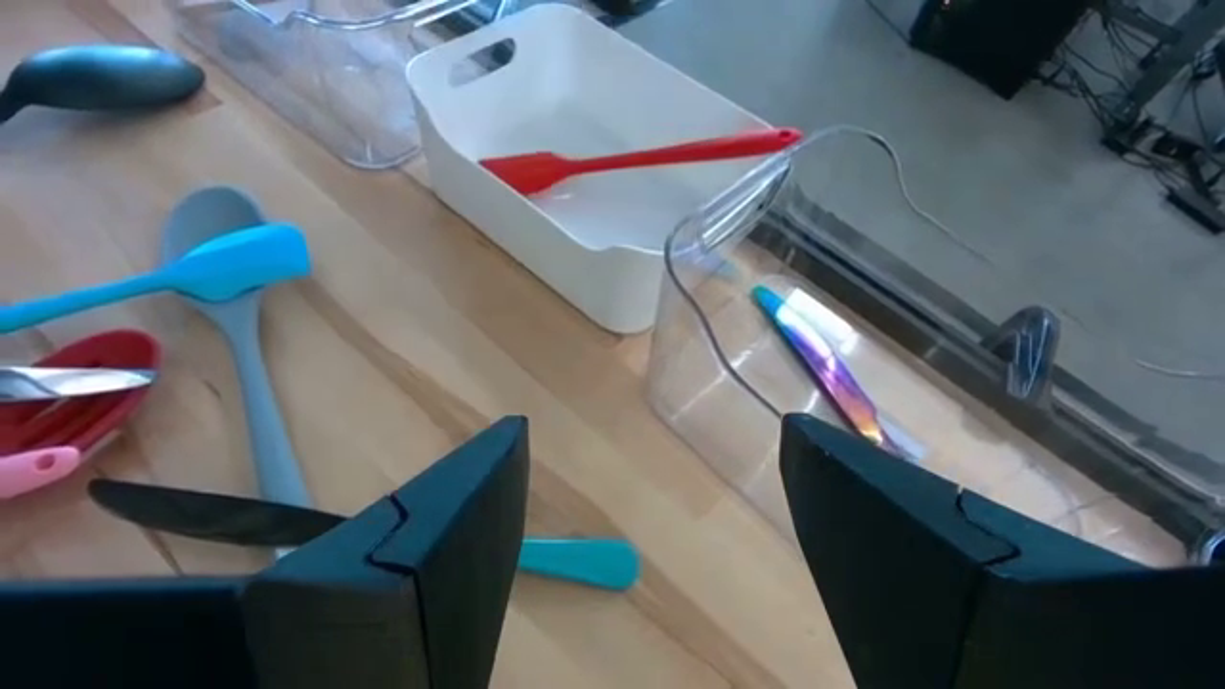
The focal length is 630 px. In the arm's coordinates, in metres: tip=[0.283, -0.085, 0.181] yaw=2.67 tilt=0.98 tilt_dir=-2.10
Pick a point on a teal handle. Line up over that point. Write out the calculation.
Teal handle: at (586, 561)
Spot straight below the gripper: (590, 644)
Error right in the picture ≈ -0.003 m
Error up in the picture ≈ 0.034 m
Picture right, in the arm's axes = (cos(yaw), sin(yaw)) = (cos(2.67), sin(2.67)) = (-0.891, 0.454)
Picture up, in the arm's axes = (-sin(yaw), cos(yaw)) = (-0.454, -0.891)
Move = error right × picture right + error up × picture up = -0.003 × (-0.891, 0.454) + 0.034 × (-0.454, -0.891) = (-0.013, -0.032) m
Goal = tip + move = (0.283, -0.085) + (-0.013, -0.032) = (0.270, -0.117) m
Distance to move = √((-0.013)² + (-0.032)²) = 0.035 m
Lined up before moving (within 0.02 m)? 0.035 ≥ 0.02, so no
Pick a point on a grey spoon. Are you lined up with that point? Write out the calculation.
Grey spoon: at (263, 393)
Spot straight below the gripper: (590, 644)
Error right in the picture ≈ -0.160 m
Error up in the picture ≈ 0.102 m
Picture right, in the arm's axes = (cos(yaw), sin(yaw)) = (cos(2.67), sin(2.67)) = (-0.891, 0.454)
Picture up, in the arm's axes = (-sin(yaw), cos(yaw)) = (-0.454, -0.891)
Move = error right × picture right + error up × picture up = -0.160 × (-0.891, 0.454) + 0.102 × (-0.454, -0.891) = (0.096, -0.164) m
Goal = tip + move = (0.283, -0.085) + (0.096, -0.164) = (0.379, -0.249) m
Distance to move = √(0.096² + (-0.164)²) = 0.190 m
Lined up (within 0.02 m)? 0.190 ≥ 0.02, so no
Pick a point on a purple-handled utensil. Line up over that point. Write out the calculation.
Purple-handled utensil: at (822, 355)
Spot straight below the gripper: (590, 644)
Error right in the picture ≈ 0.134 m
Error up in the picture ≈ 0.160 m
Picture right, in the arm's axes = (cos(yaw), sin(yaw)) = (cos(2.67), sin(2.67)) = (-0.891, 0.454)
Picture up, in the arm's axes = (-sin(yaw), cos(yaw)) = (-0.454, -0.891)
Move = error right × picture right + error up × picture up = 0.134 × (-0.891, 0.454) + 0.160 × (-0.454, -0.891) = (-0.192, -0.082) m
Goal = tip + move = (0.283, -0.085) + (-0.192, -0.082) = (0.091, -0.167) m
Distance to move = √((-0.192)² + (-0.082)²) = 0.209 m
Lined up before moving (within 0.02 m)? 0.209 ≥ 0.02, so no
